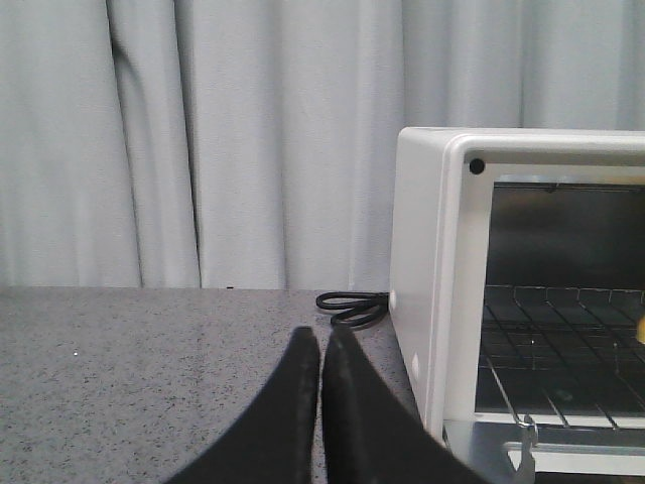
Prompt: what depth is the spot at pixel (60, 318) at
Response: ~20.8 inches.

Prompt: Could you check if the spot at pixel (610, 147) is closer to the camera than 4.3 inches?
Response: No.

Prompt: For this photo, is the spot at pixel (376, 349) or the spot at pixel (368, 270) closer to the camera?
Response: The spot at pixel (376, 349).

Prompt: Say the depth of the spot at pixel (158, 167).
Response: ~23.3 inches.

